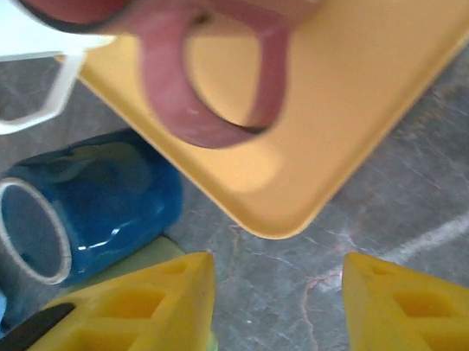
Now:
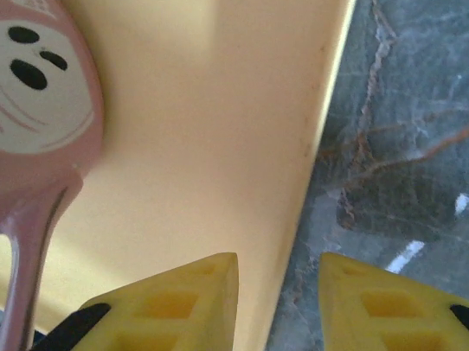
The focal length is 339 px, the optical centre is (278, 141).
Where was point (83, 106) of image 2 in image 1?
out of view
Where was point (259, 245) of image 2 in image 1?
[370, 113]
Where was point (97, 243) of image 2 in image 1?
[240, 88]
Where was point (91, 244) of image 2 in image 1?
[233, 88]
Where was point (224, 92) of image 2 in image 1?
[405, 11]
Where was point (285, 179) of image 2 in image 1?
[414, 73]
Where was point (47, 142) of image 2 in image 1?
out of view
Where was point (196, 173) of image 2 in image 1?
[356, 55]
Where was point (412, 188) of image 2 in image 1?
out of view
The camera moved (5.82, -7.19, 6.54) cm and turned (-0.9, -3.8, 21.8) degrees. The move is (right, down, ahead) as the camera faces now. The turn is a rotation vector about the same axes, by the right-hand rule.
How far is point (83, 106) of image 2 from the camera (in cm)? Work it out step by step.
Same point in image 1: out of view, so can't triangulate
Depth: about 9.6 cm
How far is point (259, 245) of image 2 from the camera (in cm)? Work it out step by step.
Same point in image 1: (370, 113)
Lens distortion: small
With the camera's turn undone = (370, 113) rotated by (0.9, 3.8, -21.8) degrees = (376, 70)
Disparity in y = 70 - 245 = -175 px
Pixels from centre = 70 - 141 = -71 px
Depth = (focal length * move down - pixels from centre * move ahead) / disparity = (339 * (-7.19) - (-71) * 6.54) / (-175) = (-2437.41 - (-464.34)) / (-175) = -1973.07 / (-175) = 11.3 cm
